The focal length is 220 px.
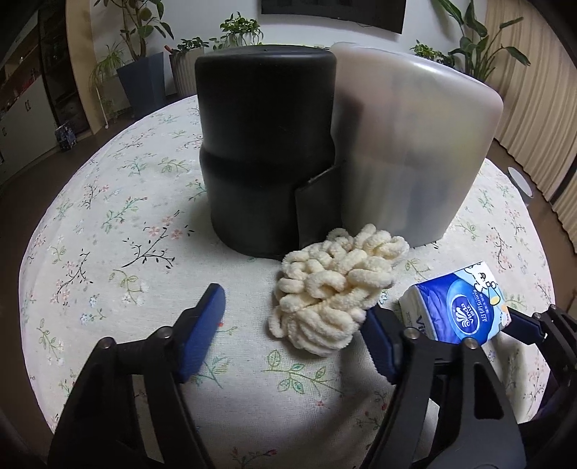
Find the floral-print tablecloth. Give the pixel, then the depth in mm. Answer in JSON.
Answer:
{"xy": [126, 231], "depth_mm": 148}

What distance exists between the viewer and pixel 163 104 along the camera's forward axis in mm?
1490

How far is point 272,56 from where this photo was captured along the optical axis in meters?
0.064

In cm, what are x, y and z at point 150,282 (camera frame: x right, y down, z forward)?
(-8.9, 3.4, 12.4)

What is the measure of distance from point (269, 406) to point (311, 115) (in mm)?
138

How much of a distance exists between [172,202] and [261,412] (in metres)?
0.165

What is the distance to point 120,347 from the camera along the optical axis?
6.0cm

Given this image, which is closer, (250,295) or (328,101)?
(328,101)

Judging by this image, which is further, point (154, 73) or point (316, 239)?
point (154, 73)

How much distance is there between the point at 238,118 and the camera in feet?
0.268

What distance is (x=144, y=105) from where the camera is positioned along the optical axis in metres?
1.348

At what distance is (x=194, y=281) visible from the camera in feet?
0.418

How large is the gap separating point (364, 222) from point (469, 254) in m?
0.111

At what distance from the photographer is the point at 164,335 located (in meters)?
0.069

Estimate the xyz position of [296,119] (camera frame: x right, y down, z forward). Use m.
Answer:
(0.004, -0.046, 0.085)

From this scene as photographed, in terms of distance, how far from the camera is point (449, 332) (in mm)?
83

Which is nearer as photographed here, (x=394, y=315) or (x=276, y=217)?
(x=394, y=315)

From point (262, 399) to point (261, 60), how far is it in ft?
0.490
